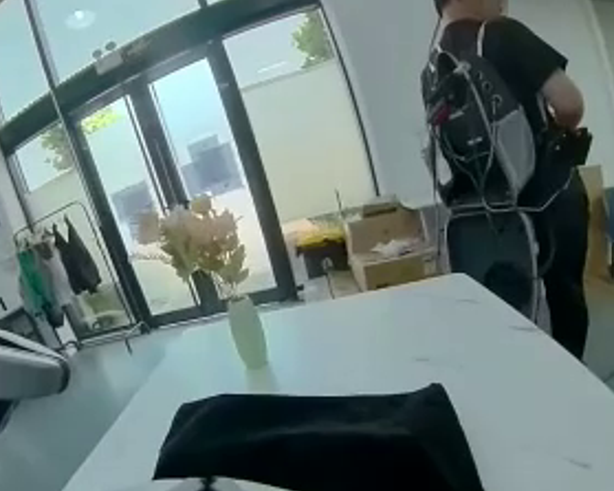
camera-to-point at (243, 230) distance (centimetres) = 311
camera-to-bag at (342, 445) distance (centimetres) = 27
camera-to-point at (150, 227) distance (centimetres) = 47
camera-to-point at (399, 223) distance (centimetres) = 245
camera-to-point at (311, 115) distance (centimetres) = 295
